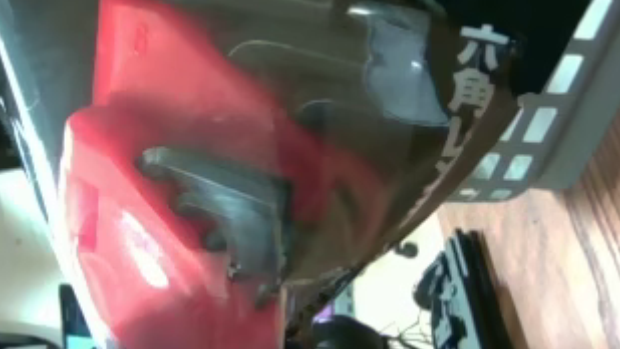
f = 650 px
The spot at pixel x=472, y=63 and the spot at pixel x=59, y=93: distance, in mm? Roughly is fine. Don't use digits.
fifty-three millimetres
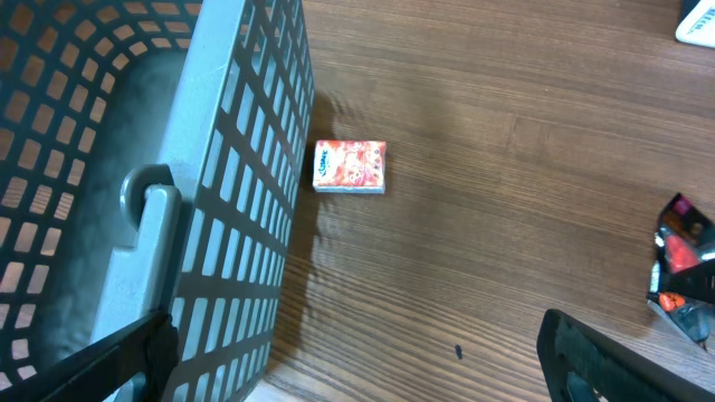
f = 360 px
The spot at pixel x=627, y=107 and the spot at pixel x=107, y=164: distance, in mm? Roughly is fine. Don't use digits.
five hundred seventy-one millimetres
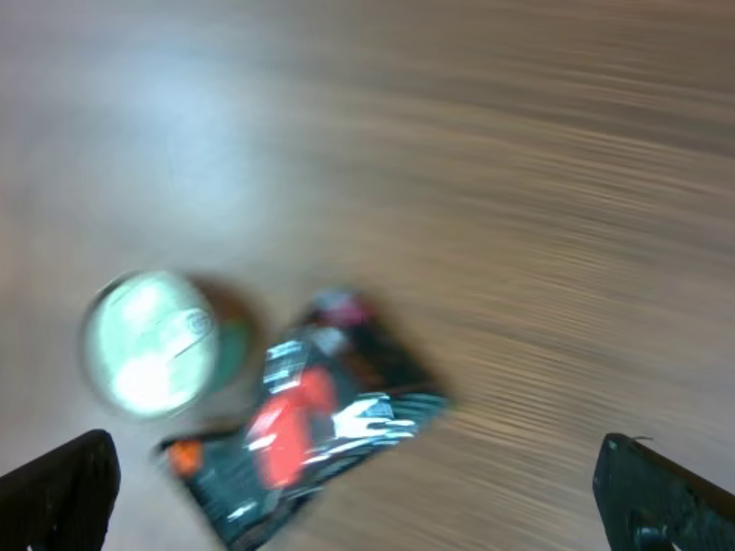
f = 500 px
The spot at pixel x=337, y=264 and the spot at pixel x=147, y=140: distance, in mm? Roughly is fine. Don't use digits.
one hundred twenty-nine millimetres
